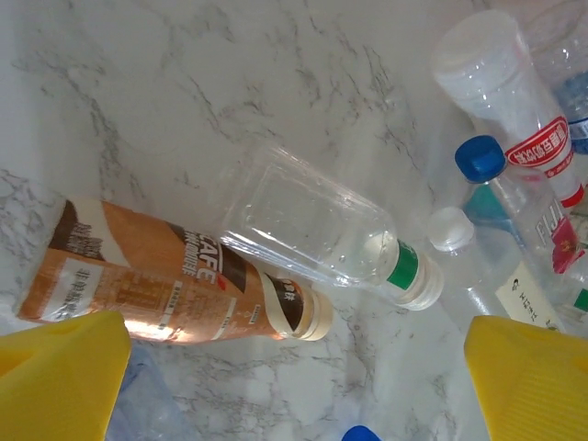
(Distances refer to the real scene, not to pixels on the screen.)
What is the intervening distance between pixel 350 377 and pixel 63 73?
0.274m

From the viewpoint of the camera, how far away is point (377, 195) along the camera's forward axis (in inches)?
10.56

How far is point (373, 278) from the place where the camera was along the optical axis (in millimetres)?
206

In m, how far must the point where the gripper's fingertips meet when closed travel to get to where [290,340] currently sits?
0.169

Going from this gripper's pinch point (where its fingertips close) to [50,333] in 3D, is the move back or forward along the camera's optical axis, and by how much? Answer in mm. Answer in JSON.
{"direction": "back", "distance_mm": 17}

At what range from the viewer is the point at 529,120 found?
0.817 ft

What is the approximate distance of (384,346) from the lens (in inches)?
11.42

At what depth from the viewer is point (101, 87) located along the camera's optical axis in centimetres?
18.9

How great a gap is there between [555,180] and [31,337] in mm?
357

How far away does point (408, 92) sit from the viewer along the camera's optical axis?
10.55 inches

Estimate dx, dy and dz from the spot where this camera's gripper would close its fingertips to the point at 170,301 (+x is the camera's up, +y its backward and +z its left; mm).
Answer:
(-8, -66, 56)

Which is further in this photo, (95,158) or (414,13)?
(414,13)

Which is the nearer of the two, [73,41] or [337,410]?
[73,41]

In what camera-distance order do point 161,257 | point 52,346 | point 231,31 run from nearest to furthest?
point 52,346
point 161,257
point 231,31

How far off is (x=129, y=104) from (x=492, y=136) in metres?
0.247

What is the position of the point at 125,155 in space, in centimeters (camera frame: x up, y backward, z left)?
(3.5, -19.7, 9.2)

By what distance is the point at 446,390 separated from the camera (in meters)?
0.327

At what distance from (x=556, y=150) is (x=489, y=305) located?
127mm

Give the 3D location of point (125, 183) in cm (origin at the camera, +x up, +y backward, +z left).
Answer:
(2.0, -19.9, 9.3)

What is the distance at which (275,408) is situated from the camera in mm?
256

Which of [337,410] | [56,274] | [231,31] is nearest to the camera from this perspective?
[56,274]

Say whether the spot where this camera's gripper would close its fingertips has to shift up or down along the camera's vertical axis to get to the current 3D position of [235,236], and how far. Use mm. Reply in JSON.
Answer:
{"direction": "up", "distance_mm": 21}

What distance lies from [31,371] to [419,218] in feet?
0.885

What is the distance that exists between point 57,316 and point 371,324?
0.702 feet

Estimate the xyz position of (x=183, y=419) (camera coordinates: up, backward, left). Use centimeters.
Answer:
(-12.9, -22.9, 7.0)

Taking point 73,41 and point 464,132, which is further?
point 464,132

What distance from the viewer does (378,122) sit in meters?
0.261
